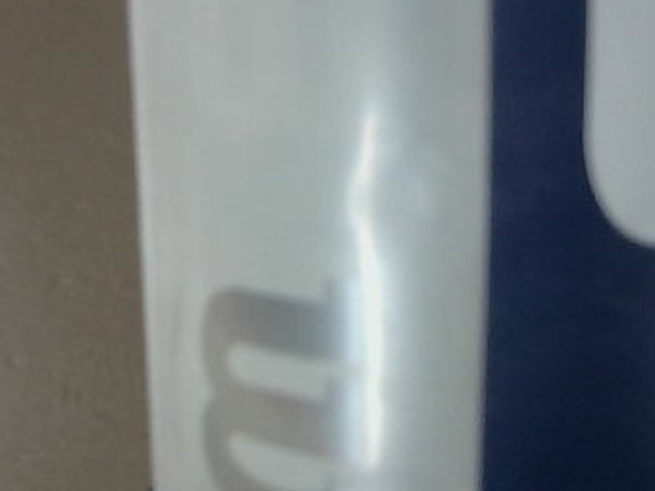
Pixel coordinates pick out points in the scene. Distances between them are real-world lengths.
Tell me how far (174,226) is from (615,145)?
0.065 meters

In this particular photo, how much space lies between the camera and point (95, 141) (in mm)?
157

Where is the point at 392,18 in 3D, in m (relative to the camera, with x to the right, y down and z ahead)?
(0.008, -0.030, 0.115)

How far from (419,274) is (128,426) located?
0.078 metres

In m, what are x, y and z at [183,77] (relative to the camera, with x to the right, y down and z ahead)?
(-0.021, -0.024, 0.130)

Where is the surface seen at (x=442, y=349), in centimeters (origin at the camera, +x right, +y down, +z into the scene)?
(1.5, 1.4, 12.1)

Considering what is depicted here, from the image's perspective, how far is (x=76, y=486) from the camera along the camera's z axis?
6.84 inches

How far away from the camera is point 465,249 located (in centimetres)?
11.9

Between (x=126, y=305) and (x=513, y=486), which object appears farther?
(x=126, y=305)

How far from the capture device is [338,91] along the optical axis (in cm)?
11.7

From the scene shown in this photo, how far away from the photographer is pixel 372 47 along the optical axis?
0.378ft

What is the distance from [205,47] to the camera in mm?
126

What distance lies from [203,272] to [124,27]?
0.162 feet

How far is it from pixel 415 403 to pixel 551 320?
0.022 m

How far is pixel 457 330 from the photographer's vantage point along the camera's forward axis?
12.1cm

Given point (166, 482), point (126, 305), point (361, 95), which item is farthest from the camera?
point (126, 305)

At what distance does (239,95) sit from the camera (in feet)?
0.403

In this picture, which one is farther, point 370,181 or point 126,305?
point 126,305

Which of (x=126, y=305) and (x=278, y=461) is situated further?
(x=126, y=305)

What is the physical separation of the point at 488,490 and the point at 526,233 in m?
0.035

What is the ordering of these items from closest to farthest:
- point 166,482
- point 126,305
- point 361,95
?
point 361,95, point 166,482, point 126,305

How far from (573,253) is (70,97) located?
8.9 cm

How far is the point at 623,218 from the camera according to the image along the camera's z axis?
0.124m
